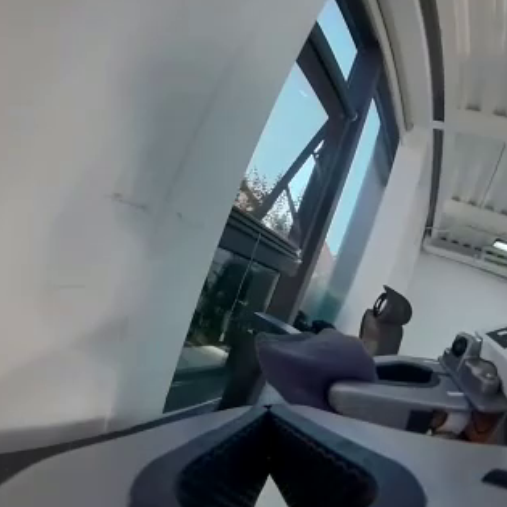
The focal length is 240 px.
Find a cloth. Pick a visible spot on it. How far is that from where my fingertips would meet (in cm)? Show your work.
Where the fingertips would meet: at (283, 401), depth: about 11.0 cm
Cloth: at (313, 361), depth: about 17.5 cm
Ahead = object depth - fingertip depth = 17.5 - 11.0 = 6.5 cm
Right of the fingertips: about 2.7 cm
Down from the fingertips: about 0.0 cm
Total distance = sqrt(ahead^2 + right^2 + down^2) = sqrt(6.5^2 + 2.7^2 + 0.0^2) = 7.0 cm
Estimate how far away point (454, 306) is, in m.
3.712
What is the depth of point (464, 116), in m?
1.491
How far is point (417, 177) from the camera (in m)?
1.742
